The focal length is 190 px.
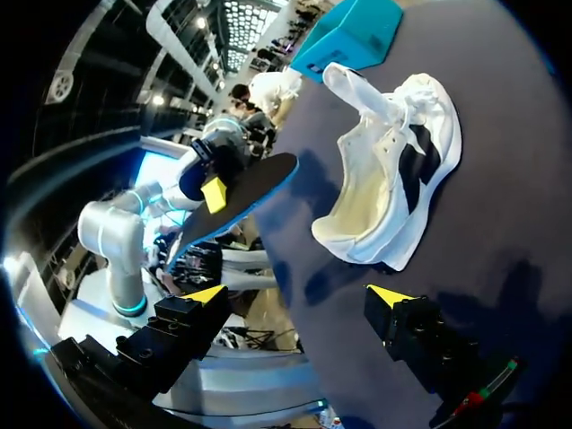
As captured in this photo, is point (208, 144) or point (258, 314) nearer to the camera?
point (208, 144)

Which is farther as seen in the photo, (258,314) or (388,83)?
(258,314)

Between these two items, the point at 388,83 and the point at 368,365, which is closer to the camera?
the point at 368,365

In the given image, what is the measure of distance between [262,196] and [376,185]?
15.1 centimetres

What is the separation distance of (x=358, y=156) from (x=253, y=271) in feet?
5.393

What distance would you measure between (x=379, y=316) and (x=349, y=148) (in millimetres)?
176

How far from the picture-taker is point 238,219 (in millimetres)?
175

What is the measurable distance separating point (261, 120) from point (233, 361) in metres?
3.553

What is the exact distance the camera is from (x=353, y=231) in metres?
0.224

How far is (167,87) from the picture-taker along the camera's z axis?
4725 millimetres

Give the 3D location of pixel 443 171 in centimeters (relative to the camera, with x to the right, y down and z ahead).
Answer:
(18.2, -5.2, 16.0)

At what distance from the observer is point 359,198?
22.6 cm

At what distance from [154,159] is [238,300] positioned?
2.221 metres

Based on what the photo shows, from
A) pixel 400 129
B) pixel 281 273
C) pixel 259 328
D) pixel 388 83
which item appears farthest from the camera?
pixel 259 328

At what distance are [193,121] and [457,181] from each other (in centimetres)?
770.5

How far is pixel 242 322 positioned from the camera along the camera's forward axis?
8.957 feet

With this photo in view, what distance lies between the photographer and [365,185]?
22.4 centimetres

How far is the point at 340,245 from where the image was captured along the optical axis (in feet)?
0.573

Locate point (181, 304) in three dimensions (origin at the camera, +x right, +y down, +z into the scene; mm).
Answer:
(-51, 42, 73)

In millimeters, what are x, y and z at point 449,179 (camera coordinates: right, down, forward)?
(198, -45, 164)

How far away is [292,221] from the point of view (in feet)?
1.692

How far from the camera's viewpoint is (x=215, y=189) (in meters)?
0.207

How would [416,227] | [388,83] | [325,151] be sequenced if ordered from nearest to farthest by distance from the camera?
1. [416,227]
2. [388,83]
3. [325,151]
